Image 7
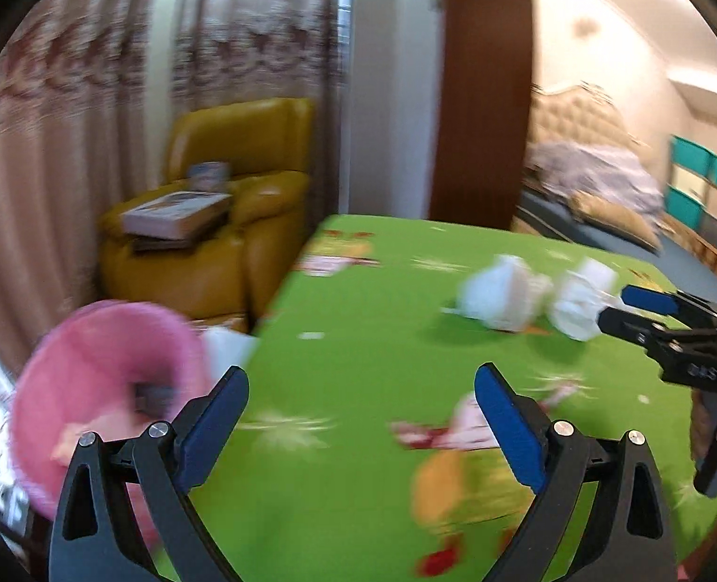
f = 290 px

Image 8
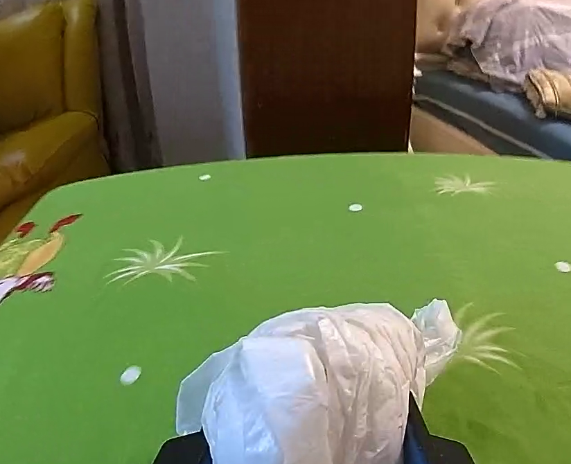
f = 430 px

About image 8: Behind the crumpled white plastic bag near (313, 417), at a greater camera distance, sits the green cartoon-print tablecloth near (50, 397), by 10.1 centimetres.
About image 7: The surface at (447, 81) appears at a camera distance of 55.3 centimetres.
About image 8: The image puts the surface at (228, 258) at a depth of 27.8 centimetres.
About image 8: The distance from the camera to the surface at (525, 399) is 16.3 centimetres.
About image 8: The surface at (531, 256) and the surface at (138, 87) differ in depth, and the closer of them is the surface at (531, 256).
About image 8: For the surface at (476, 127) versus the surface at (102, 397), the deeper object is the surface at (476, 127).
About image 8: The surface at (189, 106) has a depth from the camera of 142.4 centimetres.
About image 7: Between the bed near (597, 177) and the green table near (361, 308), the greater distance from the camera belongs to the bed.
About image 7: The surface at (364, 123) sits 131.6 centimetres from the camera.
